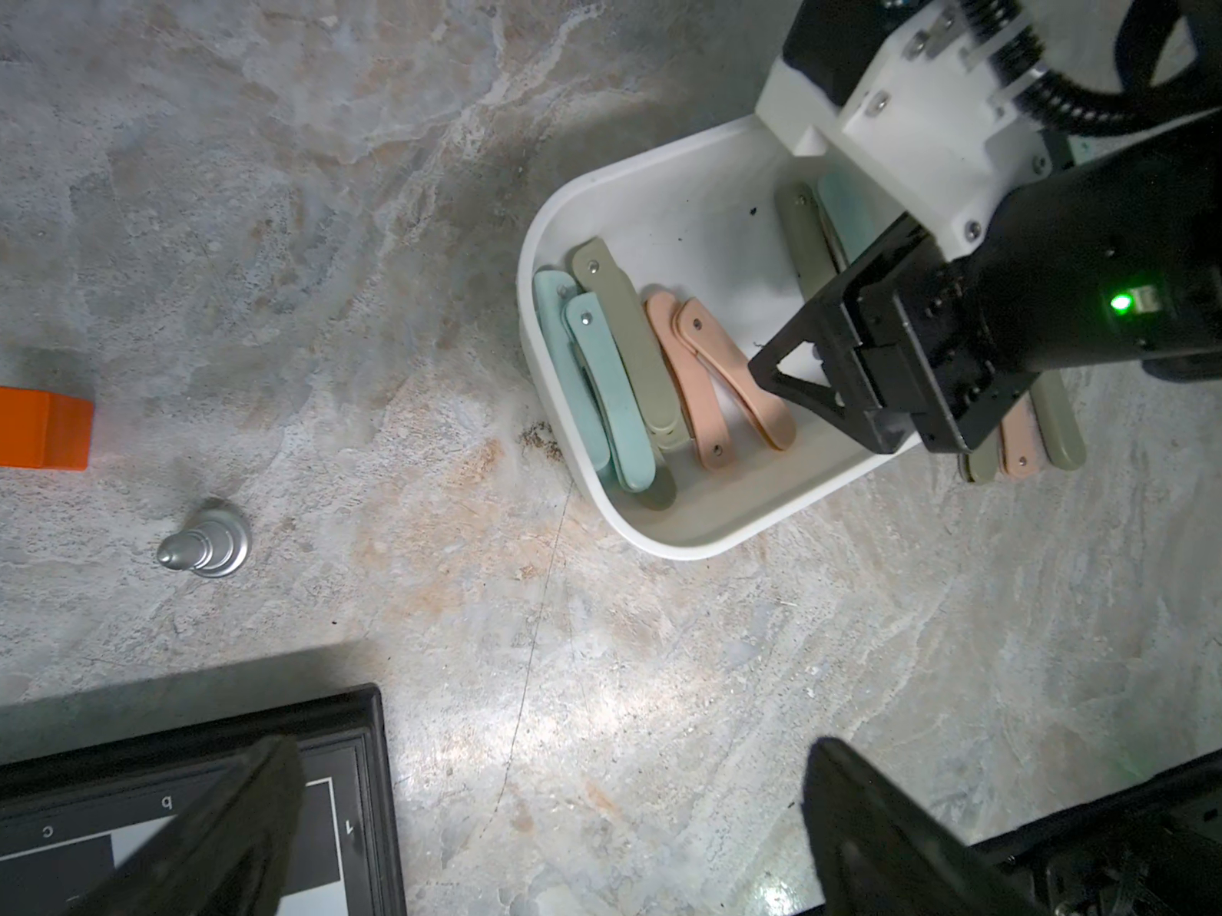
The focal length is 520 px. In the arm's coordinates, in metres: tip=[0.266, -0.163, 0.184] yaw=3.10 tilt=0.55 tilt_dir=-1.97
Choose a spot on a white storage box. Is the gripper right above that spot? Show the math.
White storage box: pixel (670, 203)
Where the gripper would land: (474, 590)
Gap right in the image: about 0.100 m
Gap up in the image: about 0.188 m
Image right, in the arm's axes = (cos(yaw), sin(yaw)) = (cos(3.10), sin(3.10)) = (-0.999, 0.042)
Image up, in the arm's axes = (-sin(yaw), cos(yaw)) = (-0.042, -0.999)
Move = gap right * image right + gap up * image up = 0.100 * (-0.999, 0.042) + 0.188 * (-0.042, -0.999) = (-0.108, -0.184) m
Target = tip + move = (0.266, -0.163) + (-0.108, -0.184) = (0.158, -0.347) m
Distance to move = sqrt((-0.108)^2 + (-0.184)^2) = 0.213 m
Lined up (within 0.02 m)? 0.213 >= 0.02, so no
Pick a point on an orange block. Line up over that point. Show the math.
Orange block: pixel (20, 427)
Where the gripper would land: (474, 590)
Gap right in the image: about -0.177 m
Gap up in the image: about 0.072 m
Image right, in the arm's axes = (cos(yaw), sin(yaw)) = (cos(3.10), sin(3.10)) = (-0.999, 0.042)
Image up, in the arm's axes = (-sin(yaw), cos(yaw)) = (-0.042, -0.999)
Move = gap right * image right + gap up * image up = -0.177 * (-0.999, 0.042) + 0.072 * (-0.042, -0.999) = (0.174, -0.079) m
Target = tip + move = (0.266, -0.163) + (0.174, -0.079) = (0.440, -0.242) m
Distance to move = sqrt(0.174^2 + (-0.079)^2) = 0.191 m
Lined up already (within 0.02 m)? 0.191 >= 0.02, so no
